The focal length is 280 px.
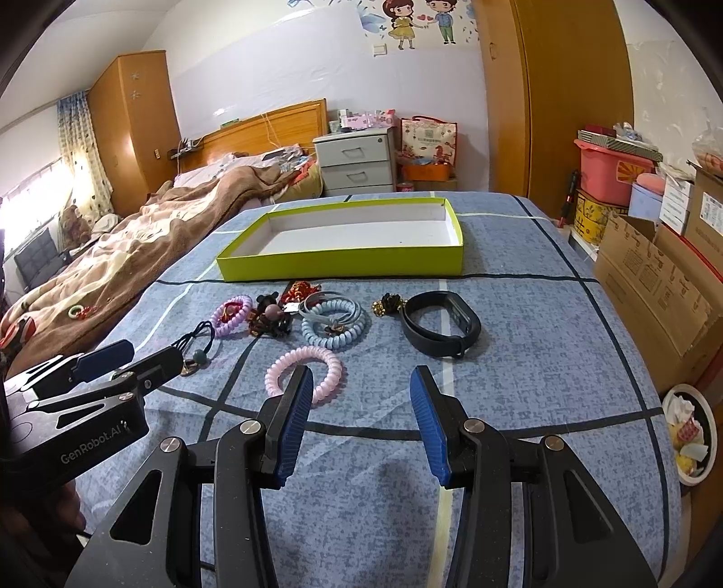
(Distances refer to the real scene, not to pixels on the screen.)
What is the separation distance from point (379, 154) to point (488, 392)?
1380 millimetres

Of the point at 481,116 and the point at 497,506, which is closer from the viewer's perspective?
the point at 497,506

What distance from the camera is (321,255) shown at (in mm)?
270

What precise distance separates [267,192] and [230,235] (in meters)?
0.708

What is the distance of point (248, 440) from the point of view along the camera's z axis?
0.069 m

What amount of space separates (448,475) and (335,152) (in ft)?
4.915

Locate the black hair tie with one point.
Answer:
(198, 343)

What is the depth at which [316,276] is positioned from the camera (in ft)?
0.944

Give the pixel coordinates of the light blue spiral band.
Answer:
(334,324)

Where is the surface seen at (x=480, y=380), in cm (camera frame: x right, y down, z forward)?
(7.9, 5.0, 16.6)

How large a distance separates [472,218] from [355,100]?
1661 mm

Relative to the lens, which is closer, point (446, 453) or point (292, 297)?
point (446, 453)

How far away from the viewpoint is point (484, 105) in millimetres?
1298

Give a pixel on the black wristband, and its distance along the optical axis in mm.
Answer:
(440, 324), 214 mm

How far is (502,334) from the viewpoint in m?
0.193

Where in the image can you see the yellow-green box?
(343,262)

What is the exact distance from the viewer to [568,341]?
171mm

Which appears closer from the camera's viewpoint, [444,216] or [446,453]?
[446,453]

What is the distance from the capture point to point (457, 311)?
20.4 cm

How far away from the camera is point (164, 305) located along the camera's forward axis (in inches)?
11.52

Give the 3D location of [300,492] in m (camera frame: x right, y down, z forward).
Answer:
(-0.032, 0.101, 0.122)

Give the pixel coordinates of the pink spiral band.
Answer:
[333, 370]
